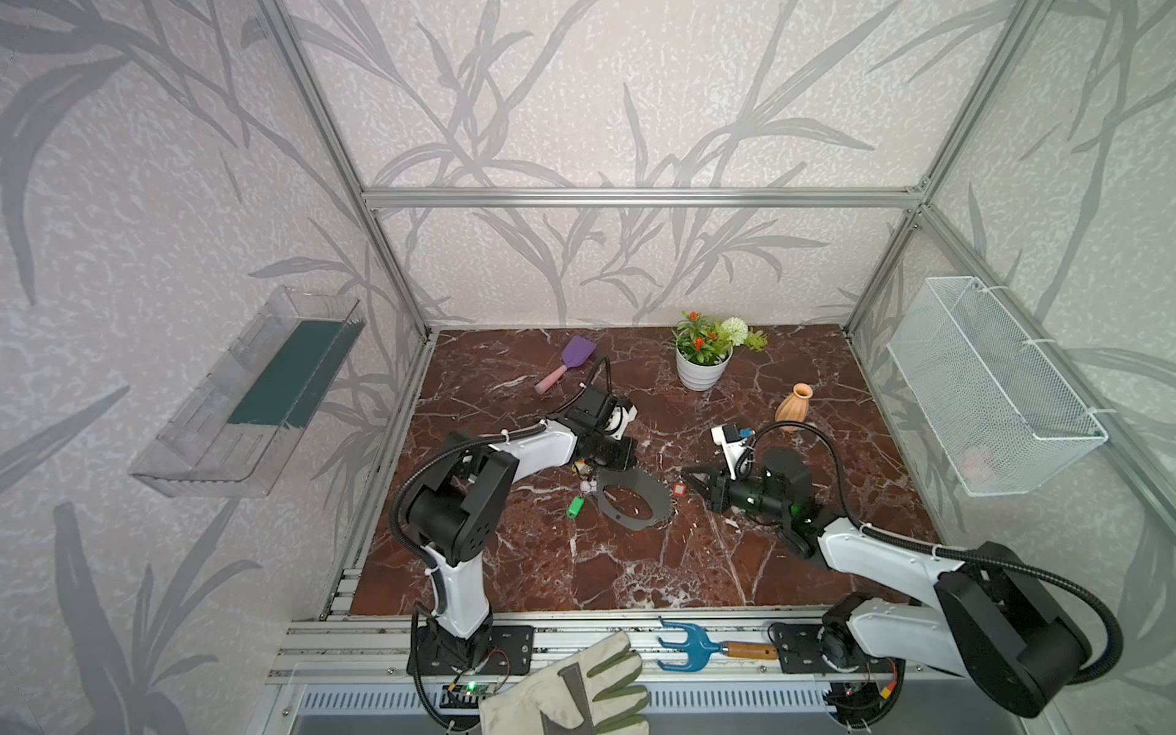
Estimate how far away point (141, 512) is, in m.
0.54
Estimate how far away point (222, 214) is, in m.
0.65
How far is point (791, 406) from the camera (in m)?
0.97
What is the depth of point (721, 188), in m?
0.97
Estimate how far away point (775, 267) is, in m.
1.14
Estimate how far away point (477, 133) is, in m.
0.88
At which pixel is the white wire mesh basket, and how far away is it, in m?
(1021, 432), 0.615 m
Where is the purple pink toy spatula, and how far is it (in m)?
(578, 350), 1.163 m
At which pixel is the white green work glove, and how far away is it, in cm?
(600, 689), 71.0 cm
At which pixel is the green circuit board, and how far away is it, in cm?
(454, 696), 73.0 cm
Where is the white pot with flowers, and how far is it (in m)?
(704, 350), 0.994 m
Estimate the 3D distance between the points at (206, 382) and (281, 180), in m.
0.36
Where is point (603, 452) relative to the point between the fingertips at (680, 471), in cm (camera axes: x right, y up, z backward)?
-14.1, 3.5, 0.2
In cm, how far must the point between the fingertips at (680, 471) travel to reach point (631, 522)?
16.0
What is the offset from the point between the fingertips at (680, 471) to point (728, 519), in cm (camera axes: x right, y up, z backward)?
10.4, -11.0, -6.7
